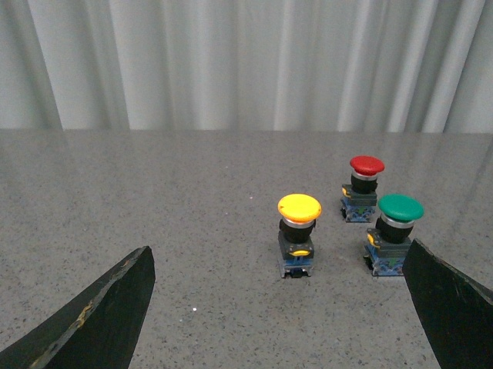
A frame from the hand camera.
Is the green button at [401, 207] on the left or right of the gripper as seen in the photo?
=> Hmm, right.
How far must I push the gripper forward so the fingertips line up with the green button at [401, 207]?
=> Still 150 mm.
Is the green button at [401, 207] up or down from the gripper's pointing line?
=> Move the gripper down.
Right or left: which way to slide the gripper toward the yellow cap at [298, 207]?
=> right
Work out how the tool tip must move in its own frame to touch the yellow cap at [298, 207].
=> Shift 37 mm right, 81 mm down and 149 mm forward.
